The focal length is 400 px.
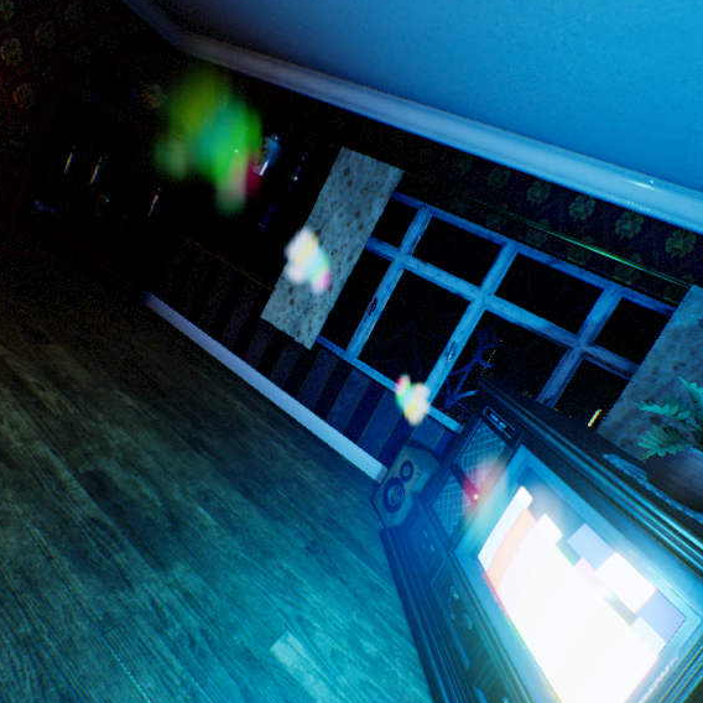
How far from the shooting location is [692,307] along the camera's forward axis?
2619 mm

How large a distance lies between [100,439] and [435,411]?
2558 mm

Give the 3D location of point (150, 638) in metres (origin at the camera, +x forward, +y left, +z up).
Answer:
(1.63, 0.79, -1.13)

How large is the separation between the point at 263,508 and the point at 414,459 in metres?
1.15

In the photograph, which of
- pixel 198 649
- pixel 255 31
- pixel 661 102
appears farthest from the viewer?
pixel 255 31

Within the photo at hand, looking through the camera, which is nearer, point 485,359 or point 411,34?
point 411,34

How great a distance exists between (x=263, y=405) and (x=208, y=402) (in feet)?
2.00

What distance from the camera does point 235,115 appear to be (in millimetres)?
4593

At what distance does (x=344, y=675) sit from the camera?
6.10 feet

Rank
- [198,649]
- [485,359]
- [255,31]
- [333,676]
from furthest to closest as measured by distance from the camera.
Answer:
[485,359] → [255,31] → [333,676] → [198,649]

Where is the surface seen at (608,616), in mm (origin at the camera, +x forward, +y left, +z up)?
(1546, -1012, -1042)

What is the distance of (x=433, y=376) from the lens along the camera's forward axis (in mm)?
3604

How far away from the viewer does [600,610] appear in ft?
5.16

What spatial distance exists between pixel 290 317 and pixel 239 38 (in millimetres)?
3058

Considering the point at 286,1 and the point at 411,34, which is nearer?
the point at 411,34

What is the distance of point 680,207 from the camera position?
2.70m

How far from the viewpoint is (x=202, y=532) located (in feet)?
7.30

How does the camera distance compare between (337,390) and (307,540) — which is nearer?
(307,540)

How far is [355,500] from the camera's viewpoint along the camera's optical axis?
10.6ft

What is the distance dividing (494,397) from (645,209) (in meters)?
1.86

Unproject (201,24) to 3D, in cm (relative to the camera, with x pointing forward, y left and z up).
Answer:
(436, 166, 363)

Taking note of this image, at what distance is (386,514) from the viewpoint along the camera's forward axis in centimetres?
313

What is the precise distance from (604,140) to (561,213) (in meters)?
0.59
